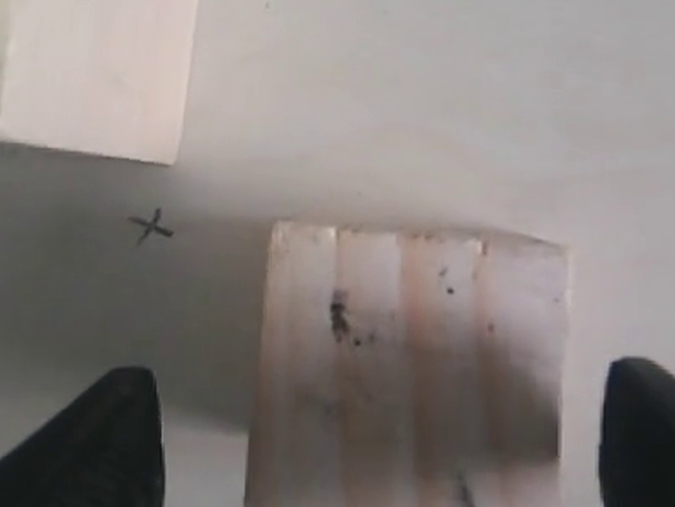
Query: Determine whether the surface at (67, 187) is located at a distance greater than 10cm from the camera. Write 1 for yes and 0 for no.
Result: 1
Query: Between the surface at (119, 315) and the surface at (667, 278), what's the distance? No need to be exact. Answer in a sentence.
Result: It's about 12cm.
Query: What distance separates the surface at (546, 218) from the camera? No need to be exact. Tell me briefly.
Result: About 18cm.
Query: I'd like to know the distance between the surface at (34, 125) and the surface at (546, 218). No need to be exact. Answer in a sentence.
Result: It's about 11cm.
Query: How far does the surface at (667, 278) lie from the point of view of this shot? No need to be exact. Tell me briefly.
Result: Maybe 18cm.
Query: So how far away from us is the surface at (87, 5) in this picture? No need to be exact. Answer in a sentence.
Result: That's 13cm.
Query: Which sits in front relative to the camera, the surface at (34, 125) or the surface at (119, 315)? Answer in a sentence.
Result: It looks like the surface at (34, 125) is nearer.
